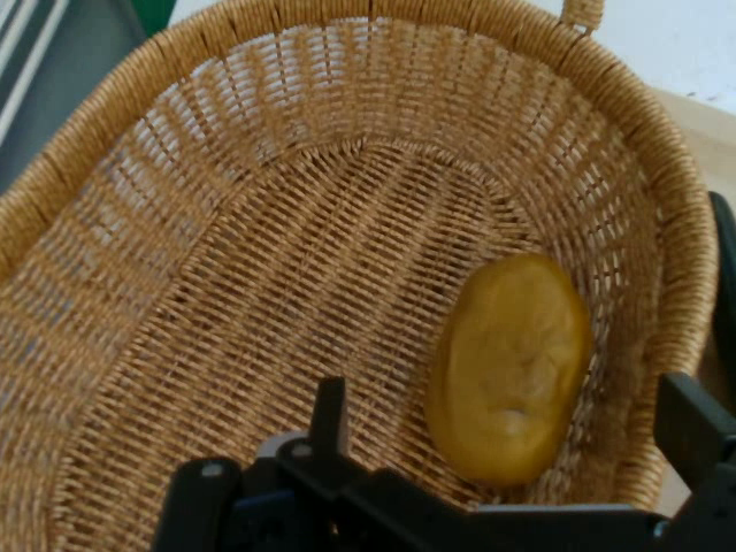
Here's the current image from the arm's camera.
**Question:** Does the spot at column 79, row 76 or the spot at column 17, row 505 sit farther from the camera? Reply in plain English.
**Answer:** I think the spot at column 79, row 76.

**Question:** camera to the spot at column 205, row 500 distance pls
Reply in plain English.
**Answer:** The spot at column 205, row 500 sits about 0.113 m away.

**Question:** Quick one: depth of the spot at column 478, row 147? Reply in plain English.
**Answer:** Its depth is about 0.358 m.

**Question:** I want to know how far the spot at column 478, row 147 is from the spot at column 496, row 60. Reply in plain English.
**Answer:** Estimated: 0.044 m.

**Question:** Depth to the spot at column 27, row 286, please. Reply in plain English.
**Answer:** I'd say 0.293 m.

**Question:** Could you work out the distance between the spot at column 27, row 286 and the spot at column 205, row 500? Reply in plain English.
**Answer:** It's about 0.217 m.

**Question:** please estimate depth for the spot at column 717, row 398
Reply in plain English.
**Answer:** Maybe 0.302 m.

